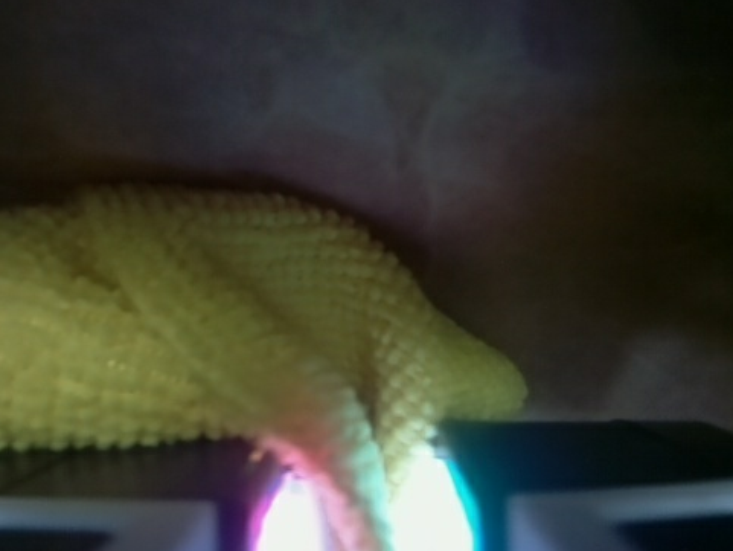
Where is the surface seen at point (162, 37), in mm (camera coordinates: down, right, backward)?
(-24, -20, -48)

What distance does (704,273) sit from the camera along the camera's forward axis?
0.06 metres

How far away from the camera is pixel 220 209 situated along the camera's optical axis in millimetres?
58

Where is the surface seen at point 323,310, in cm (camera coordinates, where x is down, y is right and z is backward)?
(0.4, -0.5, -6.0)

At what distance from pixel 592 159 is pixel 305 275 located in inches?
1.38

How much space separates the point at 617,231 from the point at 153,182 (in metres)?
0.06

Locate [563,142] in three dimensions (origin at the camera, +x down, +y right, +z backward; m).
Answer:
(-0.015, 0.022, -0.056)

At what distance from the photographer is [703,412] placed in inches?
2.98

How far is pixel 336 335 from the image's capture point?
6.0 centimetres

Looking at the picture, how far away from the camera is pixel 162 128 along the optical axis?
2.11 inches

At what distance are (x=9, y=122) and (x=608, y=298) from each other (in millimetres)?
74

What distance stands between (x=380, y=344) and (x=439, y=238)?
1.5cm

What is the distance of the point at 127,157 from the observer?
55mm

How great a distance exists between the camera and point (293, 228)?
0.06 metres

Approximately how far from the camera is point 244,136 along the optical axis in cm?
5.5

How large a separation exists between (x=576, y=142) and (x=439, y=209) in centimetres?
1.7

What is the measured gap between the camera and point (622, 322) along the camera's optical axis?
68 millimetres

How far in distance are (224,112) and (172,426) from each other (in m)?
0.04
